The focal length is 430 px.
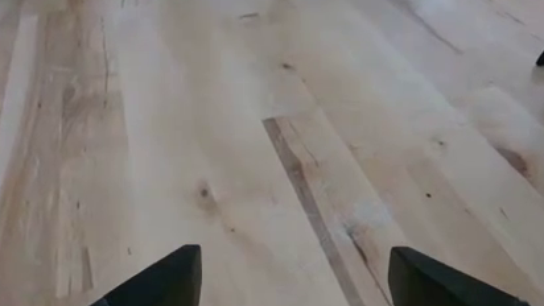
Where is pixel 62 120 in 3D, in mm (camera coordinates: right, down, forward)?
(-148, -23, 298)

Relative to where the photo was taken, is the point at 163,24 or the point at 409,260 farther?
the point at 163,24

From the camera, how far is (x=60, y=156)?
0.887ft

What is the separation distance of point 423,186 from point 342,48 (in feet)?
0.524

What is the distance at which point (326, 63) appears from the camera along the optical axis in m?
0.346

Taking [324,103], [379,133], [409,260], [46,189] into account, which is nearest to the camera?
[409,260]

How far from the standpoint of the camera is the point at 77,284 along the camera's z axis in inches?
7.96

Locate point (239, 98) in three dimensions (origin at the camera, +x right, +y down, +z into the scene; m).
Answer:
(-0.024, -0.039, 0.313)

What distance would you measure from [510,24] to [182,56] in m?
0.287

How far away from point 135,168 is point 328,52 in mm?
187

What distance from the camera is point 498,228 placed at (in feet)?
0.740

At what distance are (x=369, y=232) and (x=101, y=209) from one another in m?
0.150

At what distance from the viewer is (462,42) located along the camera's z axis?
0.368 metres

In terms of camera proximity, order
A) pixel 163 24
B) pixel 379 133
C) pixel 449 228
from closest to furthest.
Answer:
pixel 449 228, pixel 379 133, pixel 163 24

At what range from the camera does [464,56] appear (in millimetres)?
352

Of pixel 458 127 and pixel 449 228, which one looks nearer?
pixel 449 228

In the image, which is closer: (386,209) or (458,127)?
(386,209)

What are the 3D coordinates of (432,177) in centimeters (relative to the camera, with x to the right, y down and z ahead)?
(9.4, 1.5, 25.3)

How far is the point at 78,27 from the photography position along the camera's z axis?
39.9 cm

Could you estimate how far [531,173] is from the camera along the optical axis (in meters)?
0.255

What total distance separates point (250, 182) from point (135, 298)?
18.2 centimetres

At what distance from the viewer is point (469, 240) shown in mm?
220

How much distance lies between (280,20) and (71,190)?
0.245m
